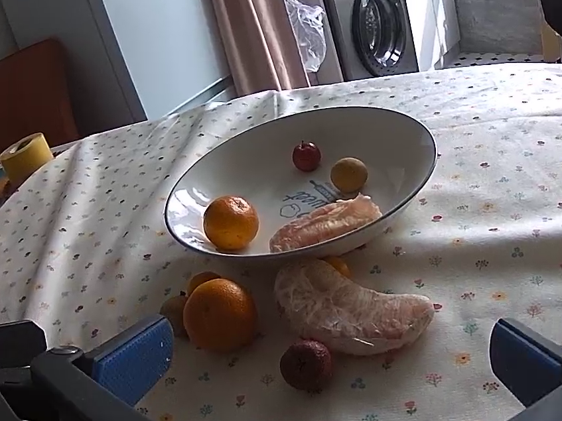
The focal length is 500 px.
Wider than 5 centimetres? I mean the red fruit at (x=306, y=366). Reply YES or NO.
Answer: NO.
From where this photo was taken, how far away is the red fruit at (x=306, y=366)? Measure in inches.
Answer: 9.2 inches.
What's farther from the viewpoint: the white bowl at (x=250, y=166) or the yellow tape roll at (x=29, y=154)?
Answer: The yellow tape roll.
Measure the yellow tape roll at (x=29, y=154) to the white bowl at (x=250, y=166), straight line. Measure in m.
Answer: 0.404 metres.
